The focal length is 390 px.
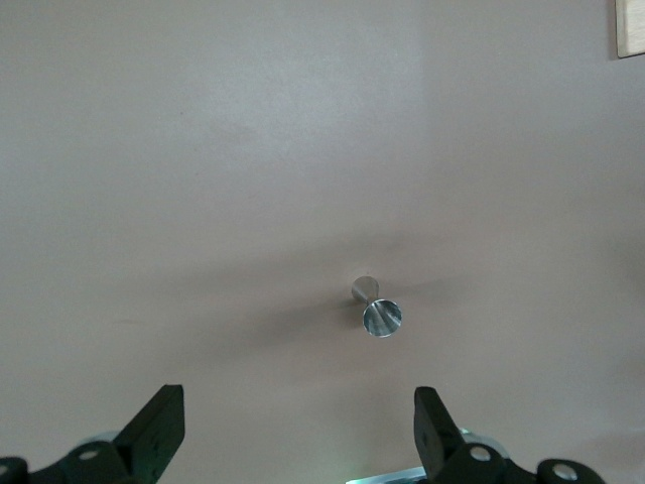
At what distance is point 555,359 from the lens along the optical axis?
63.4 centimetres

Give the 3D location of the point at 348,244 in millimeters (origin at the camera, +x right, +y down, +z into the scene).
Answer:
(31, -3, 561)

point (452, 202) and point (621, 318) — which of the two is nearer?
point (452, 202)

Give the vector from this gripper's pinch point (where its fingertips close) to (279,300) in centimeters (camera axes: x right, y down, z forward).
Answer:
(-5.7, 1.7, 40.4)

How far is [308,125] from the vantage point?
523mm

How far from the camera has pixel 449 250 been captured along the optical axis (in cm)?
57.8

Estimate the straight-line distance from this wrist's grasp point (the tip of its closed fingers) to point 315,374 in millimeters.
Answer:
453

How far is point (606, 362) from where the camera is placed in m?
0.645

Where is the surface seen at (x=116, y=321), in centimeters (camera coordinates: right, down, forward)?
(-29.8, 10.6, 55.0)

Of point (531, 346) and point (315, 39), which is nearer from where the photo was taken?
point (315, 39)

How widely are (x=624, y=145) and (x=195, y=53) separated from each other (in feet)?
2.033

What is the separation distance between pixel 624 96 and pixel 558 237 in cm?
21.8

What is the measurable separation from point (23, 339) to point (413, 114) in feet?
2.055

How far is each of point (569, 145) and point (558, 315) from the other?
263 millimetres

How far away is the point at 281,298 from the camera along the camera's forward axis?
0.567 metres

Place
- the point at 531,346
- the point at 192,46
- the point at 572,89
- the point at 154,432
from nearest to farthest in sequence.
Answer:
the point at 154,432 → the point at 192,46 → the point at 572,89 → the point at 531,346

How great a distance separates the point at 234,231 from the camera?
1.777 feet

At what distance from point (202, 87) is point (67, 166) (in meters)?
0.204

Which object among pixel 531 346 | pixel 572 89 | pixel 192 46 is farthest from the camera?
pixel 531 346

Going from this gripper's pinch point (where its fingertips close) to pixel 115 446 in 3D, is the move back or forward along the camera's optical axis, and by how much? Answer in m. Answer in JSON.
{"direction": "back", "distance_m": 0.050}

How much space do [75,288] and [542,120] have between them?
2.291ft

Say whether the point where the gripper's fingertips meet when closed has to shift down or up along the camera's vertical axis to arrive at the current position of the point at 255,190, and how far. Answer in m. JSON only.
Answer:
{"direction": "up", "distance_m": 0.139}

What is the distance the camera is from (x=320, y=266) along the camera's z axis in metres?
0.564

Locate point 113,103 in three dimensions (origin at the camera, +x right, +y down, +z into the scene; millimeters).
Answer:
(-272, -182, 494)

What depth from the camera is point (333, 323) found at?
583 mm

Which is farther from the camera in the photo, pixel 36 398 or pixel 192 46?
pixel 36 398

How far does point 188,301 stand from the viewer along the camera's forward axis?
555 millimetres
